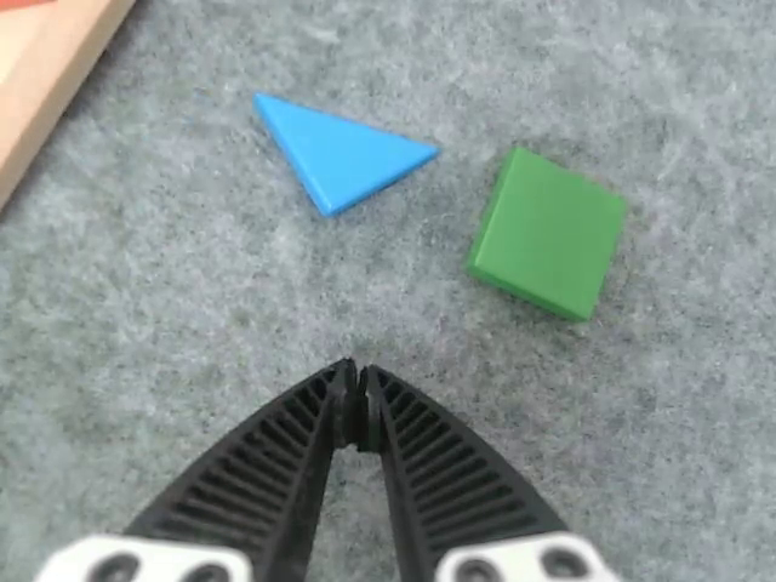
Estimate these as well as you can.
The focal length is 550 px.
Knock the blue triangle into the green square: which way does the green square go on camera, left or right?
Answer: right
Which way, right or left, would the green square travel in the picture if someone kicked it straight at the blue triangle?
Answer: left
